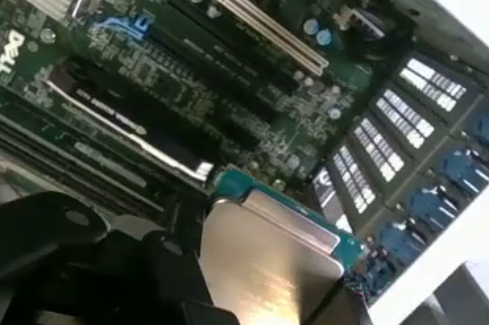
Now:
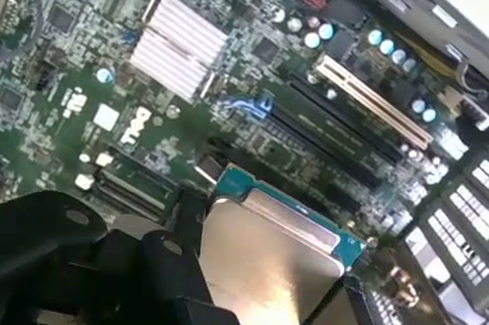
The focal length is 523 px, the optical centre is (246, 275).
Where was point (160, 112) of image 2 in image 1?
[34, 36]
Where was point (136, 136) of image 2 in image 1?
[11, 64]
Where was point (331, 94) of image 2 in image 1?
[213, 12]
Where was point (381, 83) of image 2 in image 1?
[270, 2]
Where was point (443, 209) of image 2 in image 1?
[346, 144]
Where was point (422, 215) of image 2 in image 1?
[329, 154]
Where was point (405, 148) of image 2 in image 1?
[300, 74]
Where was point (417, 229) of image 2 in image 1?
[323, 170]
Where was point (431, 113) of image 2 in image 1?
[326, 36]
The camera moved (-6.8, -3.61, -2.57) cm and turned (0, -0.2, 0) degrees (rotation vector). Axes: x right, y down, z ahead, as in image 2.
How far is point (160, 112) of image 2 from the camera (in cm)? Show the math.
Same point in image 1: (34, 36)
Lens distortion: small
Without the rotation = (34, 36) rotated by (0, 0.2, 0) degrees = (36, 36)
Disparity in x = 36 - 160 = -124 px
Pixels from centre = 36 - 246 = -210 px
Depth = (focal length * move right - pixels from centre * move ahead) / disparity = (523 * (-6.8) - (-210) * (-2.57)) / (-124) = (-3556.4 - 539.7) / (-124) = -4096.1 / (-124) = 33.0 cm
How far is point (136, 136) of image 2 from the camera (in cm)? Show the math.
Same point in image 1: (11, 64)
Lens distortion: small
Without the rotation = (11, 64) rotated by (0, 0.2, 0) degrees = (13, 64)
Disparity in x = 13 - 136 = -123 px
Pixels from centre = 13 - 246 = -233 px
Depth = (focal length * move right - pixels from centre * move ahead) / disparity = (523 * (-6.8) - (-233) * (-2.57)) / (-123) = (-3556.4 - 598.81) / (-123) = -4155.21 / (-123) = 33.8 cm
